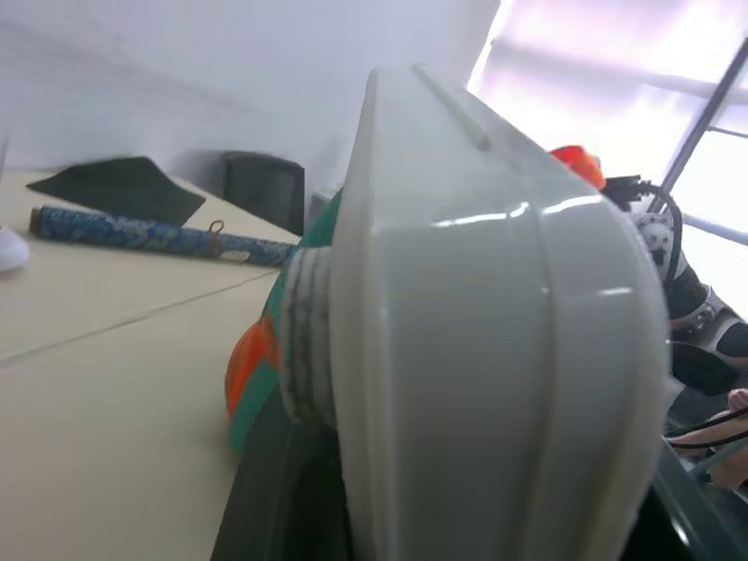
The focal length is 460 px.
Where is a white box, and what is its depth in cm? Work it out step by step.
Pixel: (491, 352)
Edges: (330, 312), (666, 312)
Size in the image = 666 - 330 = 336 px
Actual size ≈ 4.1 cm
Distance from the camera = focal length × actual size / size in the image = 460 × 4.1 / 336 = 5.6 cm
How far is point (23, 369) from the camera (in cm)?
33.7
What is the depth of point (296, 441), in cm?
6.2
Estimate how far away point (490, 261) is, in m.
0.06
